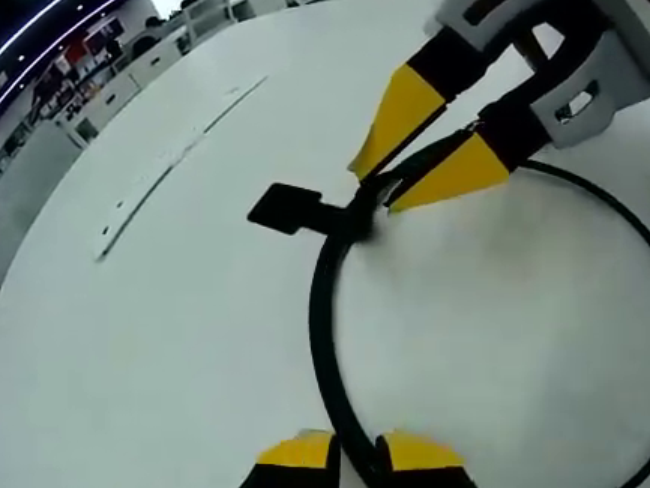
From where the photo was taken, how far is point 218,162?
283mm

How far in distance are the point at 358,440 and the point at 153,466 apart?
0.134m

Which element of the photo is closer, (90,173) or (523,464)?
(523,464)

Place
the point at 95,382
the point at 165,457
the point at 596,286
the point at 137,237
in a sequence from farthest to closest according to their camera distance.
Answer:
1. the point at 137,237
2. the point at 95,382
3. the point at 165,457
4. the point at 596,286

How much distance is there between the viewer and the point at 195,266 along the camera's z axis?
213mm

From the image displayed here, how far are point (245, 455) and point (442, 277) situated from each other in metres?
0.135

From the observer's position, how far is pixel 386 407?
0.125 m

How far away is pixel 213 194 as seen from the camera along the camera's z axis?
255mm

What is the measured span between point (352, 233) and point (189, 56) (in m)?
0.879

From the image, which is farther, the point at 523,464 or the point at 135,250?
the point at 135,250

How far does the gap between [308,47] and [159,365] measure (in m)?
0.444

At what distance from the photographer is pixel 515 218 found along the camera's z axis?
6.08 inches

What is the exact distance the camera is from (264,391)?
5.75 inches

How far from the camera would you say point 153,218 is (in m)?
0.274

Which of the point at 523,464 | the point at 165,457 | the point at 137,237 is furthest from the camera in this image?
the point at 137,237

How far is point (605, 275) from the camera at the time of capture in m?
0.118

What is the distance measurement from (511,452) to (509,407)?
2.1 cm

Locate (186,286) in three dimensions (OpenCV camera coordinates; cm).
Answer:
(-9.7, 2.7, 20.6)

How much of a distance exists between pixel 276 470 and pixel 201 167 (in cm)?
28.0

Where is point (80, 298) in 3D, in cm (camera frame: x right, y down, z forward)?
(-26.3, 4.7, 26.0)

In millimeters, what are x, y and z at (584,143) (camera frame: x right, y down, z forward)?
(187, -82, 167)

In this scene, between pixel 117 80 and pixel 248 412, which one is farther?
pixel 117 80

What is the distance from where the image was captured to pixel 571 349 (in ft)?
0.353
